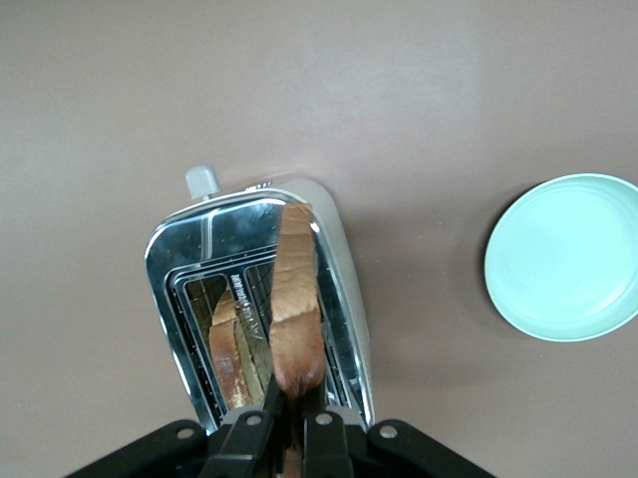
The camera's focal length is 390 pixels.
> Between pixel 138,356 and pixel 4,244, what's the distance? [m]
~0.227m.
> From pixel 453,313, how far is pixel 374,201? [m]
~0.172m.
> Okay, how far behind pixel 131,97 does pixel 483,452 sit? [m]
~0.074m.
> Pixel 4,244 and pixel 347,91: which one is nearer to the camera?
Pixel 347,91.
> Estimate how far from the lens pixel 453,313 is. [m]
~0.482m.
